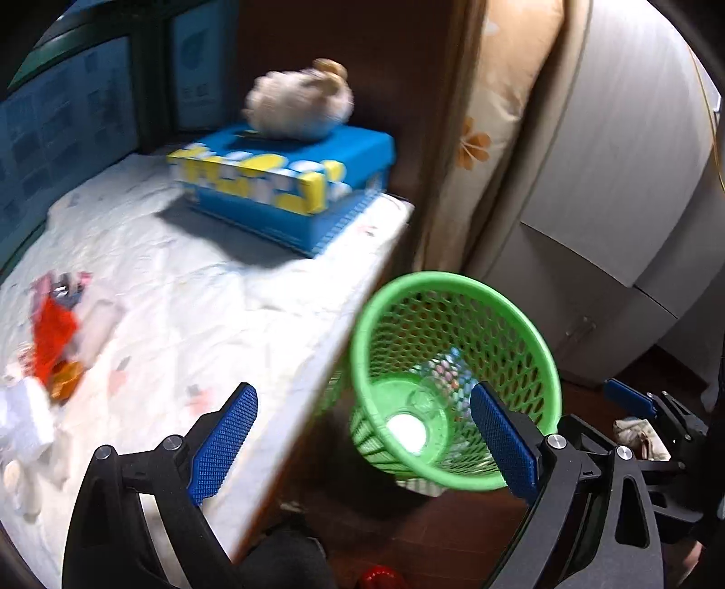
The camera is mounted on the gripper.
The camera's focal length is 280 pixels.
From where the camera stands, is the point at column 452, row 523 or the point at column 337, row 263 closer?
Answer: the point at column 337, row 263
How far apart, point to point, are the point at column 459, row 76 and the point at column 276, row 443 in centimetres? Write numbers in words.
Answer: forty centimetres
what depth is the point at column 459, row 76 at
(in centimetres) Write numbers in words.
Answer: twenty-three centimetres
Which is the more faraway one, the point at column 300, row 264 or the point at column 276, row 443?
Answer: the point at column 300, row 264
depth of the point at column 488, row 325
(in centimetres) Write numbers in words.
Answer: thirty-eight centimetres
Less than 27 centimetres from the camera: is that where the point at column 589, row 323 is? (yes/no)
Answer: no
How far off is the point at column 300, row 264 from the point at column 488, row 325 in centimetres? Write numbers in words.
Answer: twenty-eight centimetres
